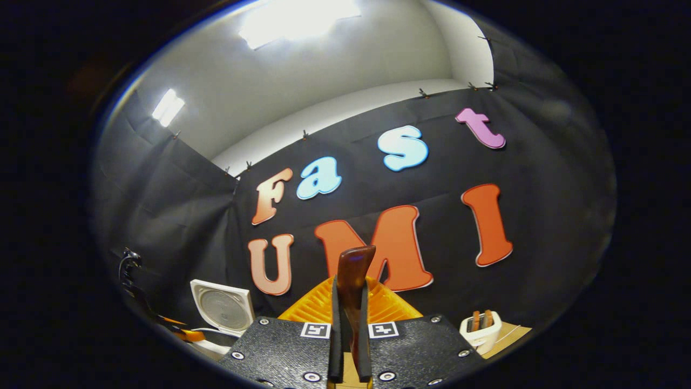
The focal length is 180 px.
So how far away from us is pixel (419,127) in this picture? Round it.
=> Around 0.64 m
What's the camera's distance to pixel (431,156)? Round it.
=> Around 0.55 m
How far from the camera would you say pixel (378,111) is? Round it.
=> Around 0.82 m
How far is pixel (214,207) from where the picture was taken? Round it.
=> Around 0.82 m
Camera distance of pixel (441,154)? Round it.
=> Around 0.54 m
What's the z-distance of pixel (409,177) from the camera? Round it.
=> Around 0.55 m
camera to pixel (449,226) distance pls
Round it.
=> Around 0.42 m
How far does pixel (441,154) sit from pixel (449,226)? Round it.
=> Around 0.30 m
